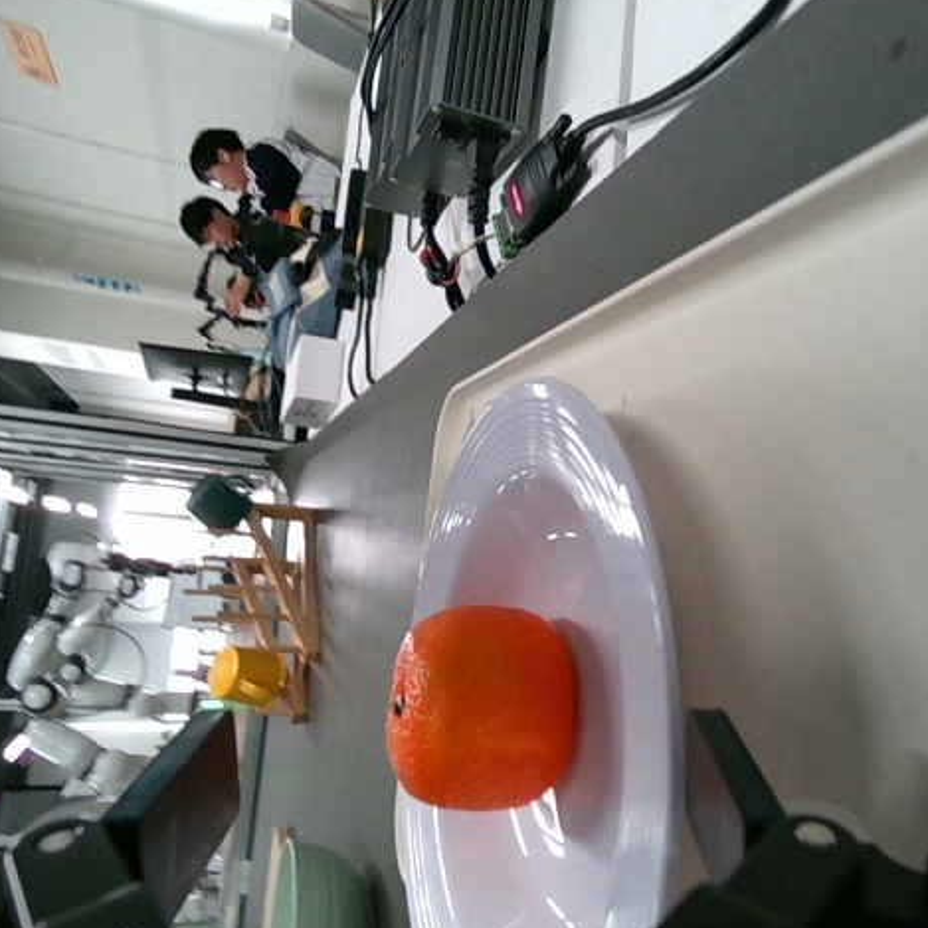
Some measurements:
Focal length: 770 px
**The gripper's maximum opening is 4 inches. Is the orange seen at x=481, y=705 too wide to go between the fingers?**
no

**What camera-frame translation would place the orange seen at x=481, y=705 exactly where the plate seen at x=539, y=527 is (left/right, up/down, forward/back)? (Unit: inches)**
right 0.8 inches / up 2.0 inches / forward 2.4 inches

